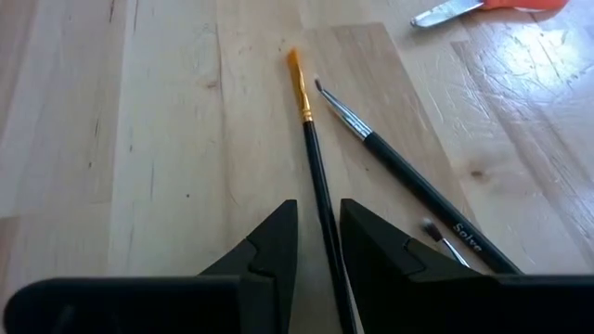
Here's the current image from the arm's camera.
[request] How far does the orange-tipped brush at pixel (312, 147) lie from the point of view of this shot?
[reply] Somewhere near 127 millimeters.
[request] In this photo, does point (209, 135) lie less than 75 millimeters from the point the shot was taken from?
[reply] Nope
[request] Please estimate how far point (106, 264) lies from point (68, 50).
[reply] Estimated: 114 millimeters.
[request] Tell me if point (224, 180) is beyond 91 millimeters from the camera.
[reply] Yep
[request] distance camera point (262, 76)
[reply] About 147 millimeters.
